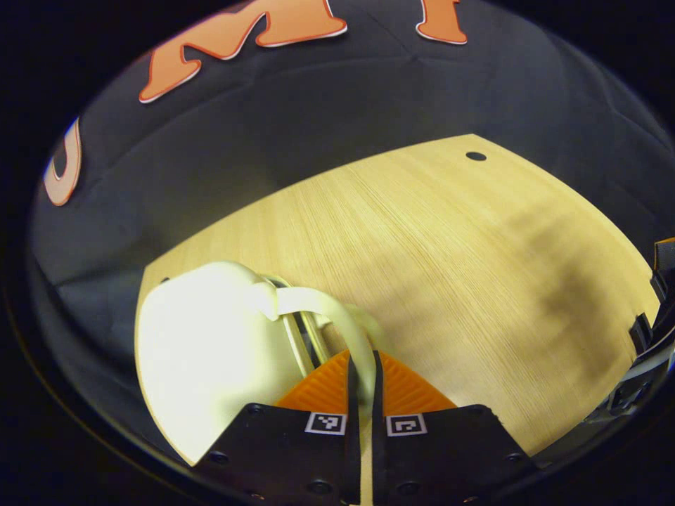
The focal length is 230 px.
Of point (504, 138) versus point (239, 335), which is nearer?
point (239, 335)

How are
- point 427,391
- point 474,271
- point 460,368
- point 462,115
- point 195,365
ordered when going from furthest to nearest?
point 462,115
point 474,271
point 460,368
point 195,365
point 427,391

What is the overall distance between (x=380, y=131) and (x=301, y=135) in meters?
0.16

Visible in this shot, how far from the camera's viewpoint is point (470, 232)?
32.3cm

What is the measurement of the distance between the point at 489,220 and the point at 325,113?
0.37m

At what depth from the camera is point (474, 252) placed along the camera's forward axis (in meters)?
0.30

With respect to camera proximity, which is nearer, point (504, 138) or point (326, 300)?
point (326, 300)

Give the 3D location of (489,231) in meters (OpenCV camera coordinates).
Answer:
(0.252, -0.043, 0.312)

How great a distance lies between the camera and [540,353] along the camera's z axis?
172 millimetres

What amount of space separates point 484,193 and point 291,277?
412 mm

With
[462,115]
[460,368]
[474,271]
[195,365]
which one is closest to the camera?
[195,365]

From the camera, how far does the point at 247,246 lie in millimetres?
450

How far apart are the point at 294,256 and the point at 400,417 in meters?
0.36

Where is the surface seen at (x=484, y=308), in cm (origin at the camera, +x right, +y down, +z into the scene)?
(19.1, 8.3, 24.3)

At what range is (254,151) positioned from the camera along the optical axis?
0.37 metres

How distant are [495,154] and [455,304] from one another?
498 mm

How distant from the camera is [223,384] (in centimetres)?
12.9

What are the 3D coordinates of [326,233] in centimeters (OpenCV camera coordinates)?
(-2.0, -4.0, 40.9)

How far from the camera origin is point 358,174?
19.70 inches

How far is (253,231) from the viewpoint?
47.4 centimetres

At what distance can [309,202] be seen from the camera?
48.3 cm

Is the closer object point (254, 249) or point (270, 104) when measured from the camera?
point (270, 104)

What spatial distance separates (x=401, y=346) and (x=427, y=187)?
0.35 metres
